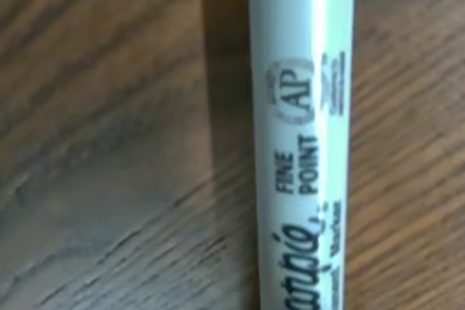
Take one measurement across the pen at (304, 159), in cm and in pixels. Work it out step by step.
Real span ≈ 1.1 cm
Endpoints: (256, 159), (347, 159)
Span in the image = 347 - 256 = 91 px
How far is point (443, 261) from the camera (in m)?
0.087
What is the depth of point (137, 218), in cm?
8.2
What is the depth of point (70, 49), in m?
0.070
